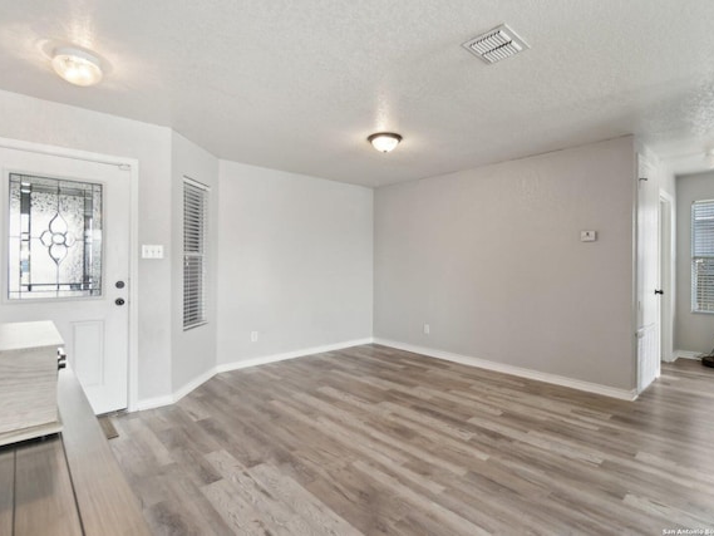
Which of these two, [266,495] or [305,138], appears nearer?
[266,495]

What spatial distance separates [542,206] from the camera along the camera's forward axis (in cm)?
429

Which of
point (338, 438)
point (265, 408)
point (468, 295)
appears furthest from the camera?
point (468, 295)

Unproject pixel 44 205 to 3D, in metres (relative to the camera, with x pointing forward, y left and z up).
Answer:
(3.11, 2.48, 0.50)

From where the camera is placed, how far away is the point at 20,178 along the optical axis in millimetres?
3007

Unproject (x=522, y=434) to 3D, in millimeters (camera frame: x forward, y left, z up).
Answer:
(2913, -1287, -1294)

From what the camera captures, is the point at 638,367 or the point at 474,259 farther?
the point at 474,259

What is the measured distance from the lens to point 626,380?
364 cm

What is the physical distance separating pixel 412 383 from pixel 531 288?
5.83 feet

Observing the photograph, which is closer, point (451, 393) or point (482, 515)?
point (482, 515)

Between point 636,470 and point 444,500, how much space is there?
1.34 metres

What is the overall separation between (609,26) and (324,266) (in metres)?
4.38

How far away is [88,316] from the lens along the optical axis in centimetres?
328

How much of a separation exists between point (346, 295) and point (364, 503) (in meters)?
4.06

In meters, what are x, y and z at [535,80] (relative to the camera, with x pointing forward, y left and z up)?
(2.63, -1.25, 1.31)

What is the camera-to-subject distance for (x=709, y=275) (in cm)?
521

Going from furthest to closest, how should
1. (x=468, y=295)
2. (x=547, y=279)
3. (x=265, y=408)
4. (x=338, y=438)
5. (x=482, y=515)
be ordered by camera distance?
(x=468, y=295) > (x=547, y=279) > (x=265, y=408) > (x=338, y=438) > (x=482, y=515)

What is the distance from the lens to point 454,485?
7.46 feet

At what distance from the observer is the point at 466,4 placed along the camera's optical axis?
1.86 metres

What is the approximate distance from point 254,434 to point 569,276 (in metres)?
3.50

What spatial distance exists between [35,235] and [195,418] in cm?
192

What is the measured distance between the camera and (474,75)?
8.41ft

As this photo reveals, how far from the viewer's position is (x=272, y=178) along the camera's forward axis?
514cm
